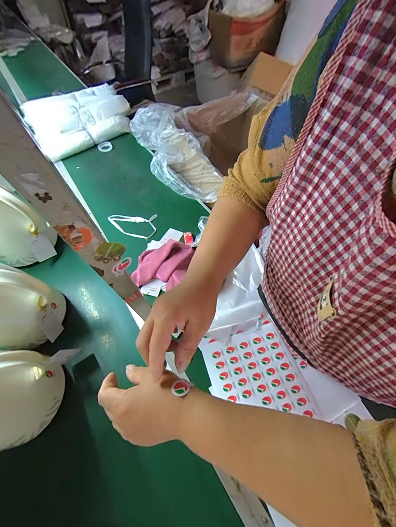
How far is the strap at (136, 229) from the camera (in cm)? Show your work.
Edges: (107, 217), (157, 217)
Actual size ~ 16.1 cm
Apparent size = 157 - 107 = 50 px
Focal length ~ 210 px
Distance from the camera = focal length * actual size / apparent size = 210 * 16.1 / 50 = 67.6 cm
